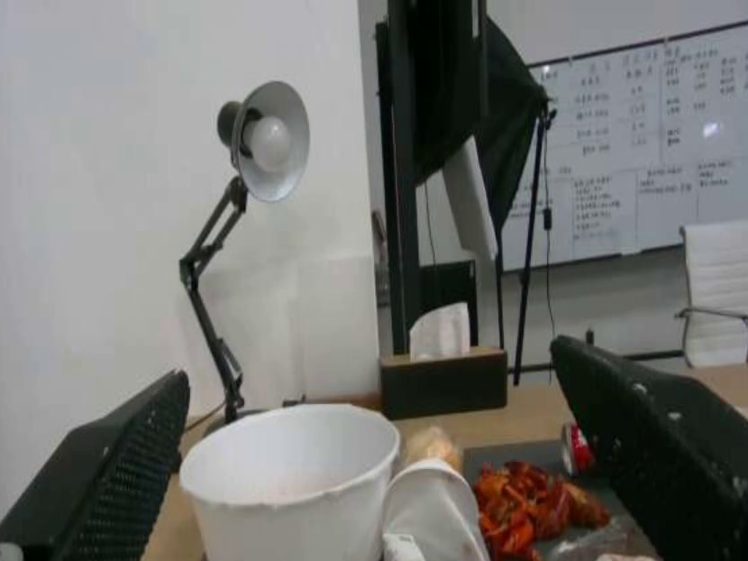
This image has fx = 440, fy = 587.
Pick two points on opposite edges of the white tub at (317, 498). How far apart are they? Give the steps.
Physical size ≈ 17.5 cm
Edges: (203, 538), (390, 473)
Size in pixels = sqrt((390 - 203)^2 + (538 - 473)^2) = 198 px
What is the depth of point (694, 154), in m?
2.47
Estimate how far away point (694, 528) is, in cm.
7.2
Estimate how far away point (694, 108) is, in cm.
244.3
